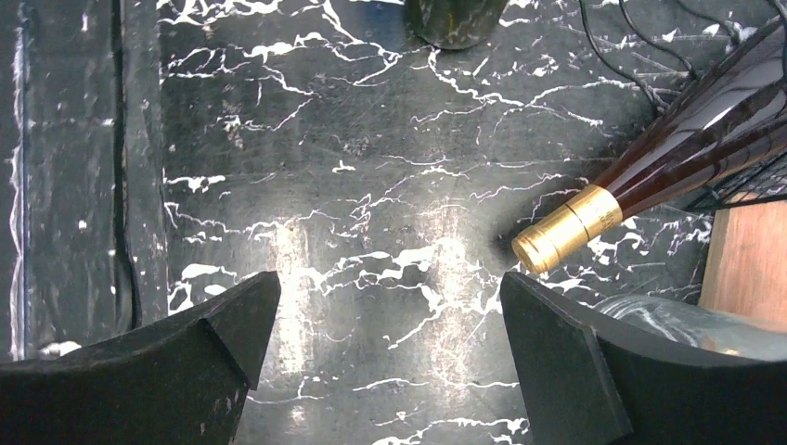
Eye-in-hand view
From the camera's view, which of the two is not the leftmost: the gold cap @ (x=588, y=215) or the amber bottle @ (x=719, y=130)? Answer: the amber bottle
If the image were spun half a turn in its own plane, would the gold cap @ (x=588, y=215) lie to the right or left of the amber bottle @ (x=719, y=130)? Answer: right
